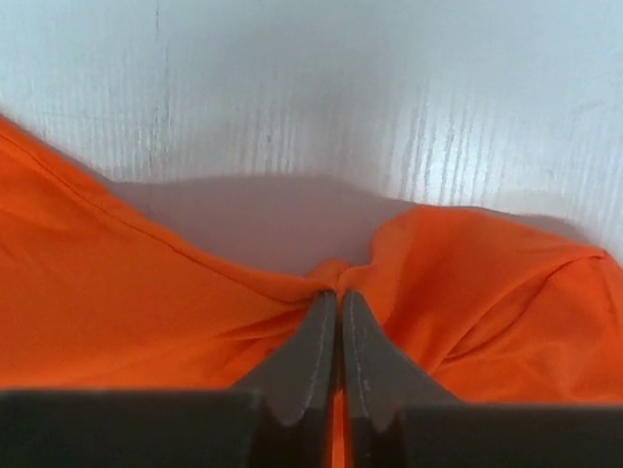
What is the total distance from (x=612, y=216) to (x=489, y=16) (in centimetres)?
10.3

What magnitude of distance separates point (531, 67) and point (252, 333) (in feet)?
0.521

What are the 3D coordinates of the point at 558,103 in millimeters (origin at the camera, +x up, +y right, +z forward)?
(55, 104, 215)

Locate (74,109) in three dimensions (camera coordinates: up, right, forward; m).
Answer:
(0.054, -0.101, 0.228)

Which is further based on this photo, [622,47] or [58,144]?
[58,144]

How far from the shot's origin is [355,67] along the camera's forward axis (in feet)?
0.708

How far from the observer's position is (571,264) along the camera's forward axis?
0.213m

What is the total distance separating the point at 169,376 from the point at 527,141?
18.2cm

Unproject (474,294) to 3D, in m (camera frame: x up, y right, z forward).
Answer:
(-0.024, 0.067, 0.210)

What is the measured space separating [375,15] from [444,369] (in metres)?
0.147

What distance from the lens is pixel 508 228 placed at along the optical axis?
0.219m

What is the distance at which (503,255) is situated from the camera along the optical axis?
21.2 centimetres

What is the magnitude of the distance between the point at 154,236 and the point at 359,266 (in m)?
0.089

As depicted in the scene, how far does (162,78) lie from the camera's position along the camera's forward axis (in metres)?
0.222

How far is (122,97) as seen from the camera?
0.225 m

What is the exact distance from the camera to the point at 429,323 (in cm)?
21.3

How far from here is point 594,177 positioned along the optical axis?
8.72 inches

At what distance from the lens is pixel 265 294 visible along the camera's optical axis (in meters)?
0.214

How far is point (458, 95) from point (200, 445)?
0.210 metres
